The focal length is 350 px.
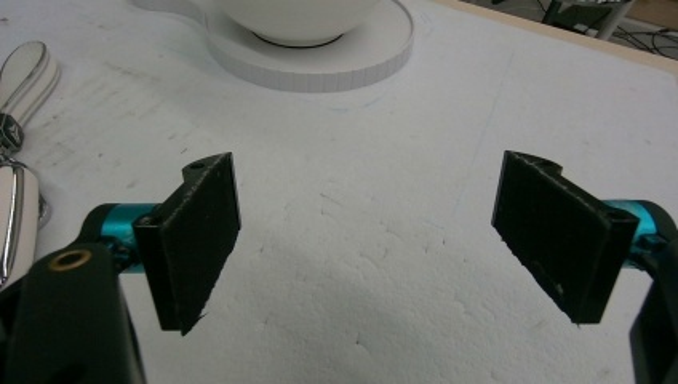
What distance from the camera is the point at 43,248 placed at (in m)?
0.153

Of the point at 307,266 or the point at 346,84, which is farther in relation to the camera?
the point at 346,84

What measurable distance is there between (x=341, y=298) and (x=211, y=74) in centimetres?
18.3

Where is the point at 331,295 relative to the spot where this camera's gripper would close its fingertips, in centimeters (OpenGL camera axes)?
(-1.2, -3.7, -3.5)

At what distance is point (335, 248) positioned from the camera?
16.2cm

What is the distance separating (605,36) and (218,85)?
1892 millimetres

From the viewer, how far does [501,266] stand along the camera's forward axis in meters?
0.161

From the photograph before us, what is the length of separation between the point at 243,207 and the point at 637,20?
89.99 inches

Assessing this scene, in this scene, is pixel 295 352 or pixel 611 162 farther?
pixel 611 162

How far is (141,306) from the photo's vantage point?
0.138m

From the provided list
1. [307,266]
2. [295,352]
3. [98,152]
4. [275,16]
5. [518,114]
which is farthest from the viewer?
[518,114]

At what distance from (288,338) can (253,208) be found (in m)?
0.066

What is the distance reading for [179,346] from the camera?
0.131 metres

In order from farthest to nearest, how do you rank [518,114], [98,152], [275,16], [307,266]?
1. [518,114]
2. [275,16]
3. [98,152]
4. [307,266]

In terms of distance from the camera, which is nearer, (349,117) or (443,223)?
(443,223)

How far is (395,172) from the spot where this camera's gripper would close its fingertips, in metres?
0.087

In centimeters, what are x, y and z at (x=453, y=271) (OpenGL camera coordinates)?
(5.2, -3.6, -15.8)

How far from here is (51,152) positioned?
189 millimetres

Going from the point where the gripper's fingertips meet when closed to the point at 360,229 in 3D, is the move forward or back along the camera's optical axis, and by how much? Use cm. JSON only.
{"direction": "forward", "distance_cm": 5.7}

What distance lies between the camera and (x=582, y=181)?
0.199m

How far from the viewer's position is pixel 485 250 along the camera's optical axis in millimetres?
166

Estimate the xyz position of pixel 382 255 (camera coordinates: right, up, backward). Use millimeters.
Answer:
(21, -29, -161)

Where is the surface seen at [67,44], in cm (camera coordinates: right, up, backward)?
(-20.2, 11.0, -25.8)

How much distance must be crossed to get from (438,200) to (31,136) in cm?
23.0

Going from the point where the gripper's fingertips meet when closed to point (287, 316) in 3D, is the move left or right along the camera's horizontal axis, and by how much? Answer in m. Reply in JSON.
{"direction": "left", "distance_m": 0.030}

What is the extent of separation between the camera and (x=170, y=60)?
25.1cm
